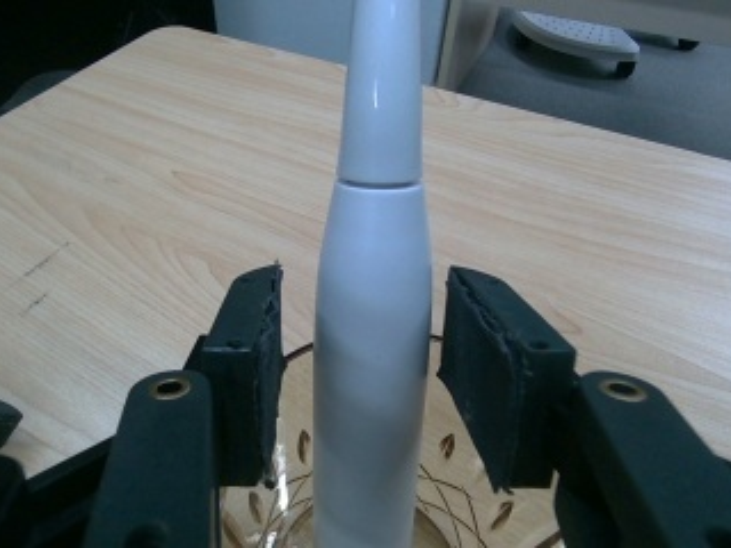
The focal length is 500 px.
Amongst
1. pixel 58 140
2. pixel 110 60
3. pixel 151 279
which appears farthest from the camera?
pixel 110 60

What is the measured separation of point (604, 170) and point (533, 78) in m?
1.482

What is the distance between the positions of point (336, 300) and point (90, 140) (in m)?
0.325

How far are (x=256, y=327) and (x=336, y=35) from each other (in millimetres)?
1507

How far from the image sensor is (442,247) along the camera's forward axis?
280 millimetres

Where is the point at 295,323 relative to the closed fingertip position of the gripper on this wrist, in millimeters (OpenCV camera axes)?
(-33, 18, 129)

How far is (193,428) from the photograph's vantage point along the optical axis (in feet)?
0.193

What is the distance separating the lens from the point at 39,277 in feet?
0.821

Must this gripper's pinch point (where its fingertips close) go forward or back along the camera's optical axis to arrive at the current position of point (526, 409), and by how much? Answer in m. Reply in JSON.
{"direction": "back", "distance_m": 0.038}

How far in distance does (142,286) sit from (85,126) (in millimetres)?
173

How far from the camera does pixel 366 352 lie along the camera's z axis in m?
0.092

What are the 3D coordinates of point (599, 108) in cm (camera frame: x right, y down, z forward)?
(69.5, -49.6, 154.6)

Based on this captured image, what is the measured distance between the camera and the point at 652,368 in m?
0.237

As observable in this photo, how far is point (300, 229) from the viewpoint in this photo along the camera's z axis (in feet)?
0.933

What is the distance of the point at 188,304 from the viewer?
0.801ft

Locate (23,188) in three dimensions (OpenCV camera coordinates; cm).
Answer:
(-21.9, -5.5, 29.8)

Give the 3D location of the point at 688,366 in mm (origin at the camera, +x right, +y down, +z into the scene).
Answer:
(147, 42, 239)

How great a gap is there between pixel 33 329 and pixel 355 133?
0.222m

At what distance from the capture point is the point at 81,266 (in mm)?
257

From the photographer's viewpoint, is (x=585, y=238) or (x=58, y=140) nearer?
(x=585, y=238)

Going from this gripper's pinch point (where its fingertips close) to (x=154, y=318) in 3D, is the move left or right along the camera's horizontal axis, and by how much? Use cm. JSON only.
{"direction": "left", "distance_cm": 10.4}

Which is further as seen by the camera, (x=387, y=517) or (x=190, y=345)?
(x=190, y=345)

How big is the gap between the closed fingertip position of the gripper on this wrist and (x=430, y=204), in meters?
0.201

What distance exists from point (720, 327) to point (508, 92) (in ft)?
4.880

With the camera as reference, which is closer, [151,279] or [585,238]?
[151,279]

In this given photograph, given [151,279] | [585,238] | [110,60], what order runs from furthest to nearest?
[110,60], [585,238], [151,279]

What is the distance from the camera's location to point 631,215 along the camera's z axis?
0.307 meters
